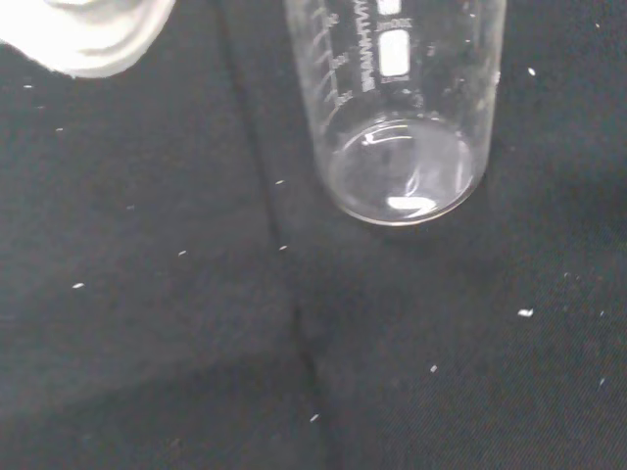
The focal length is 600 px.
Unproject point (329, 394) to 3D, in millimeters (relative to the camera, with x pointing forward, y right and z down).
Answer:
(192, 4, 51)

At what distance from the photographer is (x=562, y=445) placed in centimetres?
17.7

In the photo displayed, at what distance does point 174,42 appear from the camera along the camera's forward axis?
0.963ft

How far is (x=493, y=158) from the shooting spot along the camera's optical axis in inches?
9.28

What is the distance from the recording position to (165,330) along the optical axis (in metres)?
0.210

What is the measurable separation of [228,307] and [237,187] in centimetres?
5.4

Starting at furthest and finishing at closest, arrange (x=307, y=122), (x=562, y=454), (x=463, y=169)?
(x=307, y=122) → (x=463, y=169) → (x=562, y=454)

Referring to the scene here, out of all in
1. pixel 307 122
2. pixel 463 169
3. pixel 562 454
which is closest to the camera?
pixel 562 454

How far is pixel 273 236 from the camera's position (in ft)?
0.744

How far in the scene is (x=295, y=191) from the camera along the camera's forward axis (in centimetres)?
23.7

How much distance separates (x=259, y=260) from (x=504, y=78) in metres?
0.132

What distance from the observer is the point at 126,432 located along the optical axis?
192mm

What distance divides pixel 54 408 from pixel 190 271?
0.063 metres

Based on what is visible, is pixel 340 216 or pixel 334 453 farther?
pixel 340 216

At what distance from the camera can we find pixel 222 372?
7.86 inches

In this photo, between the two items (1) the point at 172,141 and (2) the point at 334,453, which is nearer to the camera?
(2) the point at 334,453

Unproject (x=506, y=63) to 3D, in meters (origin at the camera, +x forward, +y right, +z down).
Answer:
(0.263, 0.083, -0.075)

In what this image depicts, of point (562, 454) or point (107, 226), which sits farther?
point (107, 226)

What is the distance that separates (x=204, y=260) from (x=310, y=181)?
52 millimetres

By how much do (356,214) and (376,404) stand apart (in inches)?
2.86

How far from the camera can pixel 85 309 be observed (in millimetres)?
218

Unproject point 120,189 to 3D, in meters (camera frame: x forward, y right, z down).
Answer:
(0.247, -0.081, -0.019)

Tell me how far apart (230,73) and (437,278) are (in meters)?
0.140
